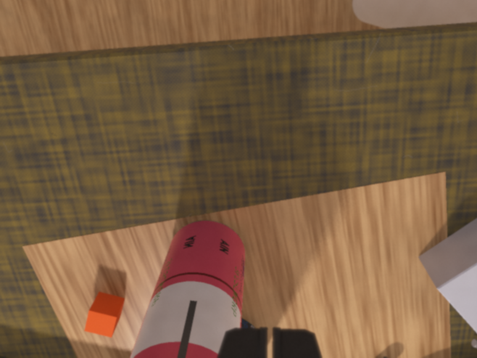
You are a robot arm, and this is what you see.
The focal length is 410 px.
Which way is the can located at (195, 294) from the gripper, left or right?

left

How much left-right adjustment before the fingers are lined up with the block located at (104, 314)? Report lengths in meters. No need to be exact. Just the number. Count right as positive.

-0.12

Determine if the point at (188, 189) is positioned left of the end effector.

yes

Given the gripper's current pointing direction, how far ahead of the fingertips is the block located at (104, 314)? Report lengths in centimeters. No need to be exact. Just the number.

16

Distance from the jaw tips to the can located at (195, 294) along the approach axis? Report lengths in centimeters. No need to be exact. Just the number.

10

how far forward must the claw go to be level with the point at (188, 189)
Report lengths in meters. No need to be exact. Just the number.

0.18

